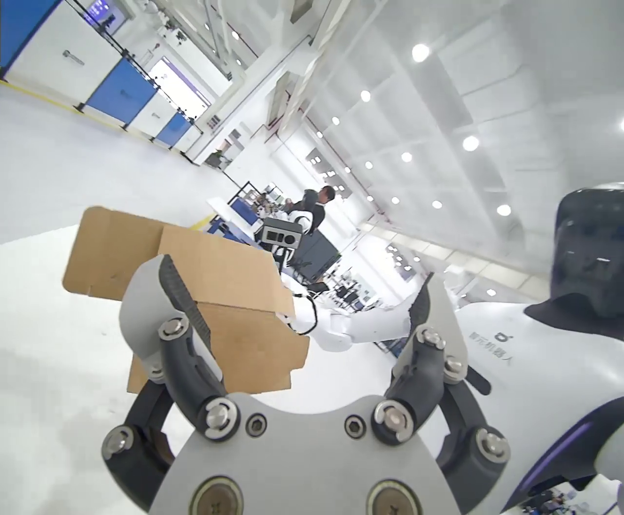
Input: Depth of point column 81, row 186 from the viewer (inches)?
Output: 77.3 in
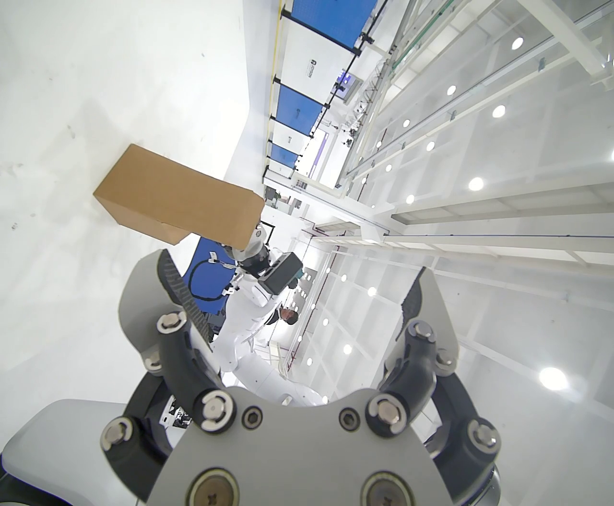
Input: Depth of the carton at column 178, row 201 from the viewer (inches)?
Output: 10.7 in
